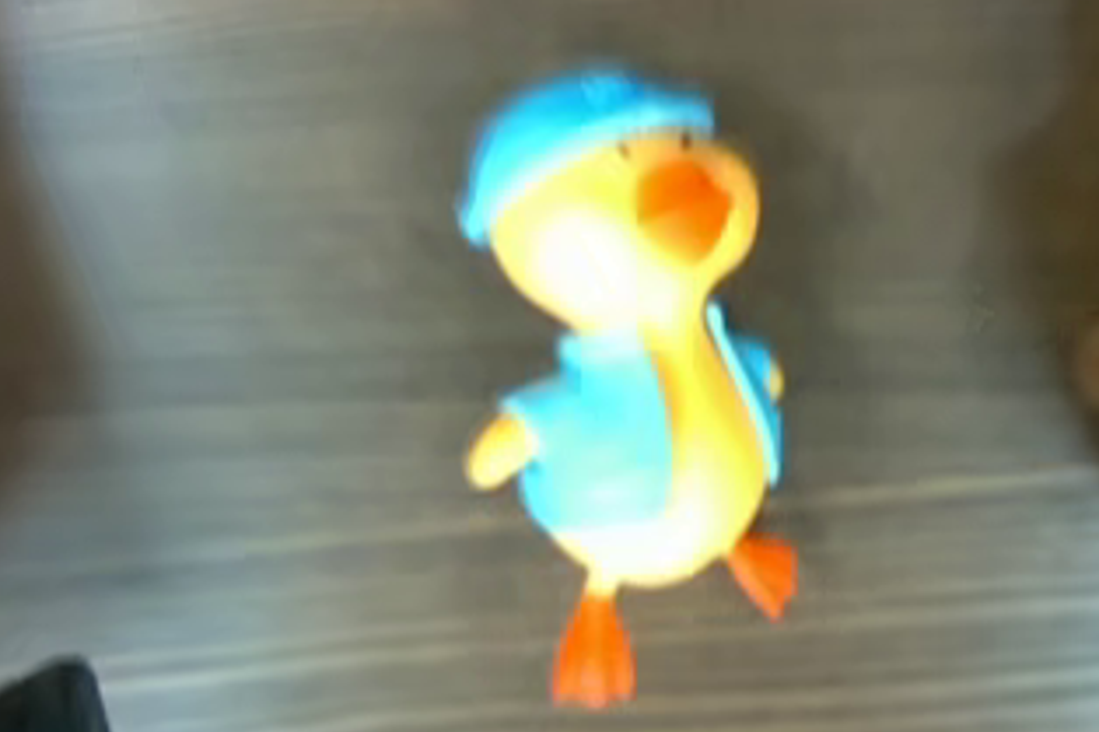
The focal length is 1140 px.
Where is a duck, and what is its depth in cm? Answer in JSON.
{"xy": [610, 204], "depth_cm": 20.8}
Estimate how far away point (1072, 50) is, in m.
0.25
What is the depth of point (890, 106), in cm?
25.3
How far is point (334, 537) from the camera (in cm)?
27.1
